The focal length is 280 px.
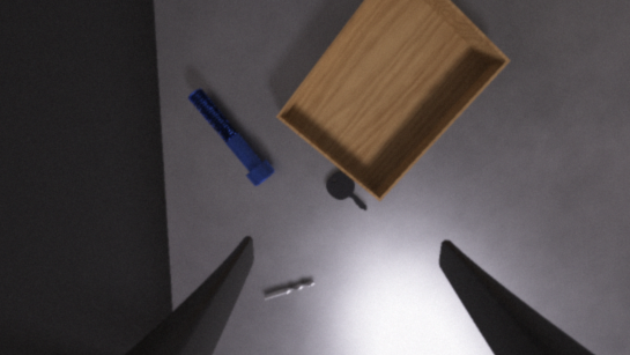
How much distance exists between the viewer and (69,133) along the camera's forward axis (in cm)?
120.6

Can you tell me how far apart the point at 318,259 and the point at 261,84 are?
18.7 cm

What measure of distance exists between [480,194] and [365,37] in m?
0.188

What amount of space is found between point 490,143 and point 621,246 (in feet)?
0.606

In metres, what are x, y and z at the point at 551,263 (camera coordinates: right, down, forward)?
(0.254, 0.092, 0.287)

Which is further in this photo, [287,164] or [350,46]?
[287,164]

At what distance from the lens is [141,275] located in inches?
53.04

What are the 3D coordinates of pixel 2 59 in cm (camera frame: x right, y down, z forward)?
(-123.1, -46.4, 115.2)

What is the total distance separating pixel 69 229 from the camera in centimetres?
131.0

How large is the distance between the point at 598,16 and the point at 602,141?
0.111 metres

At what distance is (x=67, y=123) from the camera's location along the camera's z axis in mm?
1196

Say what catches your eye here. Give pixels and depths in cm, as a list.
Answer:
- bolt (231,138): 25.6 cm
- tray (392,82): 25.3 cm
- key (343,189): 27.8 cm

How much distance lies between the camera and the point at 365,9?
0.791 ft

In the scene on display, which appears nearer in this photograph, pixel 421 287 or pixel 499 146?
pixel 499 146

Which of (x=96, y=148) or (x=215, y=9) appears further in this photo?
(x=96, y=148)

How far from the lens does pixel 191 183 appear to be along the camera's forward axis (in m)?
0.289

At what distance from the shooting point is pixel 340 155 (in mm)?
271

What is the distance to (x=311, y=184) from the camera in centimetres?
28.2
